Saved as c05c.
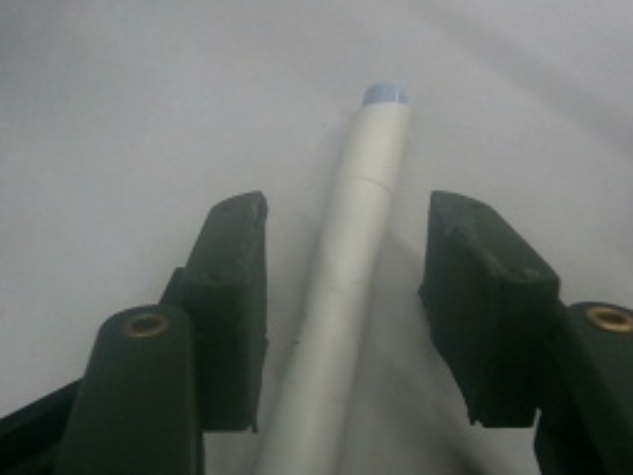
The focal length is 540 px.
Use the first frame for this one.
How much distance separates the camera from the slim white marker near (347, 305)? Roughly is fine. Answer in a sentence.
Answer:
It's roughly 10 cm from the lens.
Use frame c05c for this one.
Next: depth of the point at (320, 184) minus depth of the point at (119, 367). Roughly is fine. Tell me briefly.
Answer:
6 cm, approximately.
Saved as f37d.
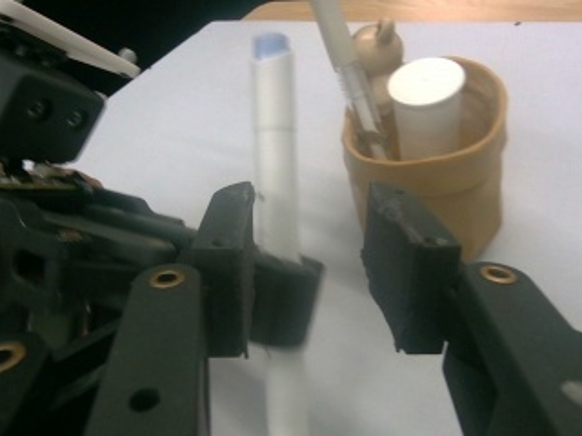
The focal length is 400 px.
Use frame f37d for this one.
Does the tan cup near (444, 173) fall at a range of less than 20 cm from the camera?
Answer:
yes
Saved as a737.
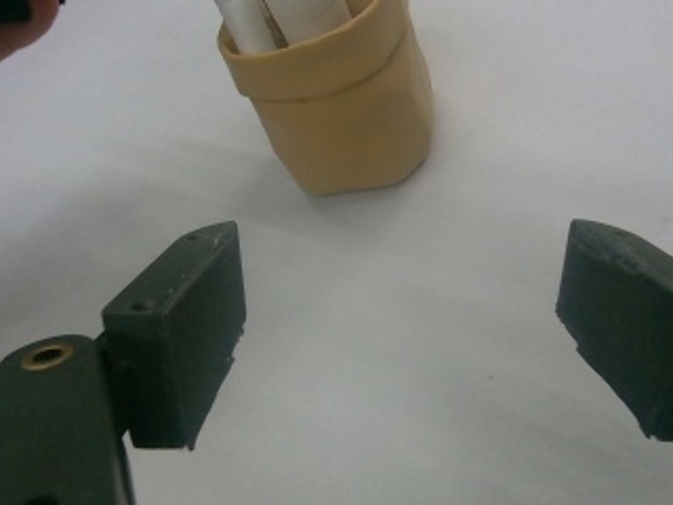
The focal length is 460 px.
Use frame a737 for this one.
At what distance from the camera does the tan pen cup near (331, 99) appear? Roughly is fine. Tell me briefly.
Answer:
Roughly 16 cm from the viewpoint.
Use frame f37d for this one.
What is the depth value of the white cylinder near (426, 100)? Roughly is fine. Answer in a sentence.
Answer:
It's roughly 14 cm from the lens.
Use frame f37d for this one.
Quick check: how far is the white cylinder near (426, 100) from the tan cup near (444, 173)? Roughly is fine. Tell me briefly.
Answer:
3 cm or so.
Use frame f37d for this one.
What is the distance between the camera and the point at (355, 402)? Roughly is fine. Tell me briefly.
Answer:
17 cm.
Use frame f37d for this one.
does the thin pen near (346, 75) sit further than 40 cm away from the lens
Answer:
no
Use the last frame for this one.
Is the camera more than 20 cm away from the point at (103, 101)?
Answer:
yes
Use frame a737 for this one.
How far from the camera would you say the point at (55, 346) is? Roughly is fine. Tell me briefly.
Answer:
Maybe 7 cm.
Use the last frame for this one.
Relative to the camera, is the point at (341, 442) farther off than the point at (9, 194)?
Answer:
no
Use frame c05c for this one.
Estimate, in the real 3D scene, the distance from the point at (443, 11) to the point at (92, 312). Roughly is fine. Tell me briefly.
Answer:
Close to 12 cm.
